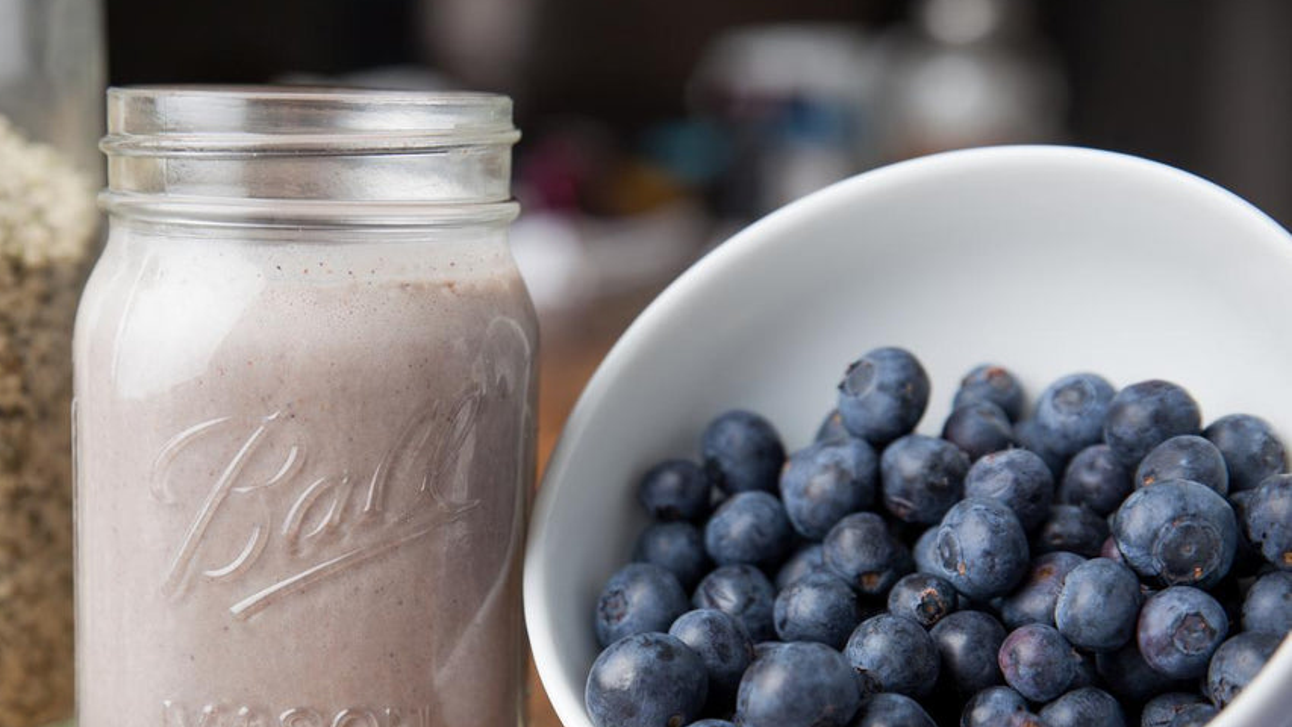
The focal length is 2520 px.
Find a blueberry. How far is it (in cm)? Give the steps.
Position in the image: (644, 689)
Edges: (596, 724), (694, 653)
Size in the image = √((694 - 596)² + (724 - 653)²) = 121 px
True size ≈ 2.0 cm
Depth = focal length · true size / size in the image = 2520 · 2.0 / 121 = 41.7 cm
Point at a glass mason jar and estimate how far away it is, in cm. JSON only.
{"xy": [303, 482], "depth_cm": 40.6}
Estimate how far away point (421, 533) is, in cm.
41.3
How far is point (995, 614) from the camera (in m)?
0.415
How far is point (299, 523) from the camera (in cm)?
40.6
